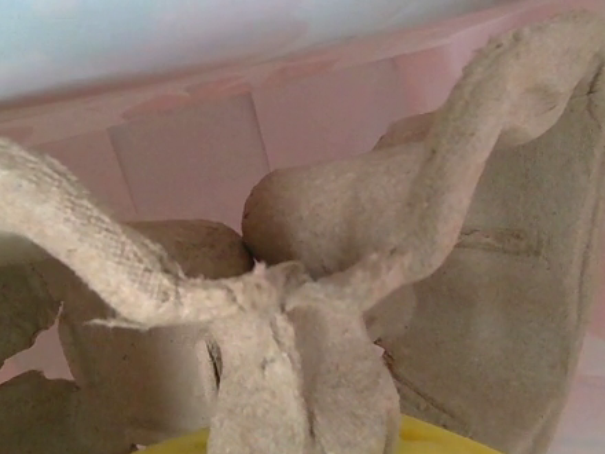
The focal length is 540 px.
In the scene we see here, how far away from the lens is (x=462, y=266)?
128 mm

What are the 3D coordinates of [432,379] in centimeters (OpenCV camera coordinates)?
(3.2, 3.7, 12.9)

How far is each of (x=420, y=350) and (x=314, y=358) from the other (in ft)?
0.239

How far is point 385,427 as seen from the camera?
0.066 meters

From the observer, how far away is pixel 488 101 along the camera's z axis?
7.0 cm

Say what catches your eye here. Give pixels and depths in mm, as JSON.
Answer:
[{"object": "brown pulp cup carrier", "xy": [281, 363], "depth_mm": 63}]

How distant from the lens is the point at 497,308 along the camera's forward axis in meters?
0.126

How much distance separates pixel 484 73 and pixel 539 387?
8.1cm

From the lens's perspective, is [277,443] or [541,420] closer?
[277,443]

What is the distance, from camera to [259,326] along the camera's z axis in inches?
2.54

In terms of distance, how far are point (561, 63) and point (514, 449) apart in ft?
0.276

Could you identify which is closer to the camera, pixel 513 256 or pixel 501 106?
pixel 501 106

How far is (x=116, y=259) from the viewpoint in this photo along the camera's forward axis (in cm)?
6.1

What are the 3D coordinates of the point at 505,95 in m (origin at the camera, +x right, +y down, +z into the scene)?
(0.027, -0.017, 0.071)

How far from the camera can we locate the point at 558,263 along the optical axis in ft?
0.385

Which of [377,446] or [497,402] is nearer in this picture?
[377,446]

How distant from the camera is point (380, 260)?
0.228 ft

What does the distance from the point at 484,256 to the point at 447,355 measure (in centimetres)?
2.6
